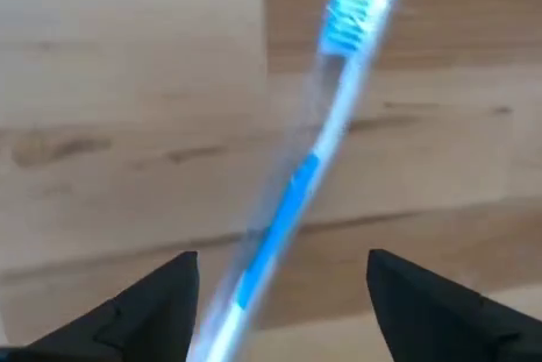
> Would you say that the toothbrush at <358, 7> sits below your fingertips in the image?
No.
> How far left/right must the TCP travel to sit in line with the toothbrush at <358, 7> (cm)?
Right: 2.5 cm.
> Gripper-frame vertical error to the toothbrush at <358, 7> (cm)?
Up: 7.2 cm.
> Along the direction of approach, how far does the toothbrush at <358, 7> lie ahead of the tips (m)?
0.046 m.
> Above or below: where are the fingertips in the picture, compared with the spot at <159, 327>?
Above.
